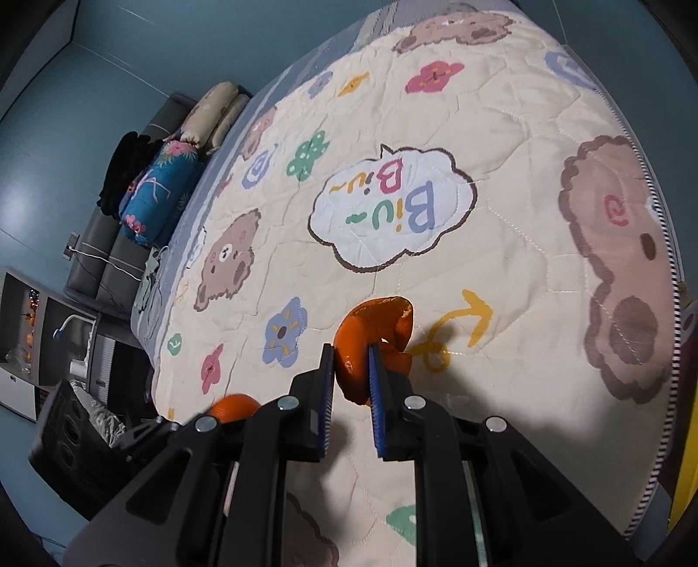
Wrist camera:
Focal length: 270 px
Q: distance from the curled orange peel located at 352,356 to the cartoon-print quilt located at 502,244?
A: ~12.3 centimeters
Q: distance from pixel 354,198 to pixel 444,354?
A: ~18.8 centimeters
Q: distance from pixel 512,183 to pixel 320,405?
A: ~18.9 centimeters
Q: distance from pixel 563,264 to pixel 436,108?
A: ~21.5 centimeters
